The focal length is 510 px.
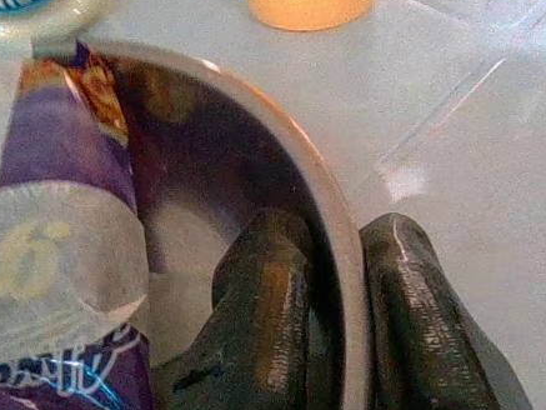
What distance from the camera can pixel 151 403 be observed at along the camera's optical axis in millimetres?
84

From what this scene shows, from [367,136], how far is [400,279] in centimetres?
8.9

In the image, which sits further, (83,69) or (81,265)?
(83,69)

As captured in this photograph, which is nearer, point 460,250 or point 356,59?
point 460,250

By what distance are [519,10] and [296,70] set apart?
3.56 inches

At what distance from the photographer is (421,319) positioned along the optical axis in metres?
0.07

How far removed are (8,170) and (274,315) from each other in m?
0.07

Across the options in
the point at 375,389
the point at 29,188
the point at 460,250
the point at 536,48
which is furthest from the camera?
the point at 536,48

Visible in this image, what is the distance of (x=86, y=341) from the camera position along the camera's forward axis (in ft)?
0.27

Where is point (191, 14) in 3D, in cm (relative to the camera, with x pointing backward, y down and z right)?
(-20.8, -7.8, -3.3)

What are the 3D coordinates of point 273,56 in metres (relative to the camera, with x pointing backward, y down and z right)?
(-0.185, -0.054, 0.000)

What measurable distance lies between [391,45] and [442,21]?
25mm

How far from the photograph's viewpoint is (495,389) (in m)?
0.06

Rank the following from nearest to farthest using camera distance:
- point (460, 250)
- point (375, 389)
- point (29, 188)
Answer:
point (375, 389) < point (29, 188) < point (460, 250)

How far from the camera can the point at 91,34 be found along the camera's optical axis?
204mm

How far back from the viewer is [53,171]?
0.10m

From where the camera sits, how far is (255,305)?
67mm

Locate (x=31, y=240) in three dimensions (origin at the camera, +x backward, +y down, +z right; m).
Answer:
(-0.092, 0.006, -0.044)

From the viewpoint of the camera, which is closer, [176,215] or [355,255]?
[355,255]

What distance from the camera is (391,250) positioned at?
78 mm

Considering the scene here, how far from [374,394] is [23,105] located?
9.2cm

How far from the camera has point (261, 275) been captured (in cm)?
7.2

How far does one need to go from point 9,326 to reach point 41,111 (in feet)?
0.15
